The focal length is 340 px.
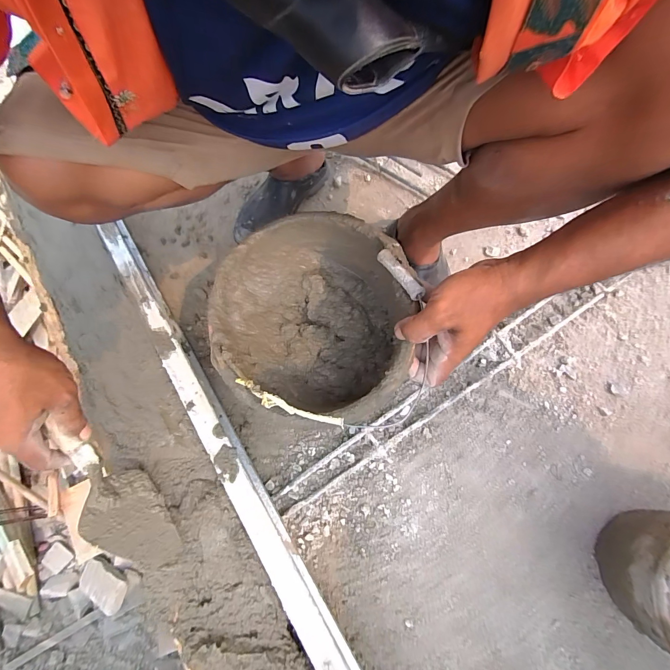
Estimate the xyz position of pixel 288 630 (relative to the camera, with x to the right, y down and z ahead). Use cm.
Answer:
(-6.2, 37.1, 44.4)

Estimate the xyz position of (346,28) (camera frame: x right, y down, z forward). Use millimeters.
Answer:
(5, -154, 163)

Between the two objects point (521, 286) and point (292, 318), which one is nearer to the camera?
point (521, 286)

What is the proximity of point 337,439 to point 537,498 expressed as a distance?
0.32m

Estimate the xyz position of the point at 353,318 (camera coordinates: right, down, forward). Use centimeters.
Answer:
(2.6, -2.7, 52.1)

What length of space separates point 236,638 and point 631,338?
2.629 feet

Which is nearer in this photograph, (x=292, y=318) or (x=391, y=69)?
(x=391, y=69)

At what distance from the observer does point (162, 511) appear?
42.7 cm

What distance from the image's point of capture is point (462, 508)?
544 millimetres

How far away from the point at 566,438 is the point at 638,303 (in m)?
0.33

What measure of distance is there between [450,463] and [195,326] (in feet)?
1.62

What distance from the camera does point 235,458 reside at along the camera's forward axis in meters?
0.46

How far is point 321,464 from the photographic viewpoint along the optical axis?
0.53m

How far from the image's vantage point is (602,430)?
60.4 cm

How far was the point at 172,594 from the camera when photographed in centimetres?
42.7

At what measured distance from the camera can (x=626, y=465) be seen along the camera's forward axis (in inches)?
23.01

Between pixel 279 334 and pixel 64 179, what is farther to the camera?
pixel 279 334

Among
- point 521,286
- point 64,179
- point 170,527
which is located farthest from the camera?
point 170,527

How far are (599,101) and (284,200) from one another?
0.50 meters

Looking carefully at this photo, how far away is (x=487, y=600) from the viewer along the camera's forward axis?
20.17 inches

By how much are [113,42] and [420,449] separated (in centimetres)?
58.2

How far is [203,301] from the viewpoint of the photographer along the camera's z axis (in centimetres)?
62.5

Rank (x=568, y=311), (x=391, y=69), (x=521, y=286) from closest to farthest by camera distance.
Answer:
(x=391, y=69) → (x=521, y=286) → (x=568, y=311)
